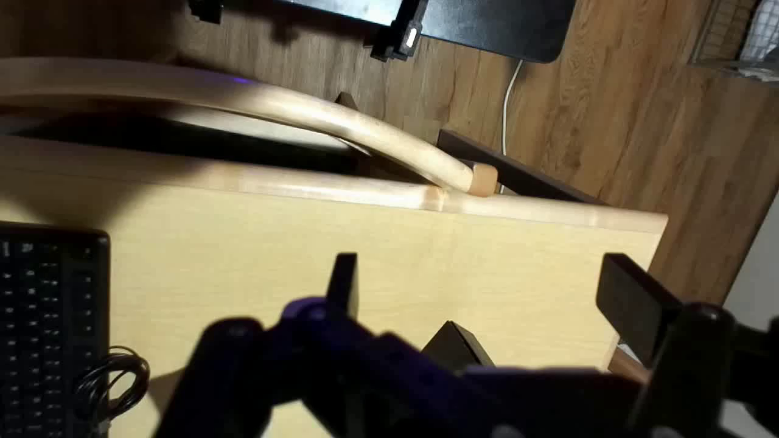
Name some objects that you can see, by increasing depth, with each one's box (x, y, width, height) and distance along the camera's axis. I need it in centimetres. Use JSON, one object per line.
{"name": "curved wooden chair", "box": [0, 58, 497, 138], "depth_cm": 32.5}
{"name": "black keyboard", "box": [0, 222, 110, 216], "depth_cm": 44.0}
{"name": "coiled black cable", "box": [73, 346, 77, 90], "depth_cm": 47.8}
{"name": "wire mesh basket", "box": [691, 0, 88, 86], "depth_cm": 151.6}

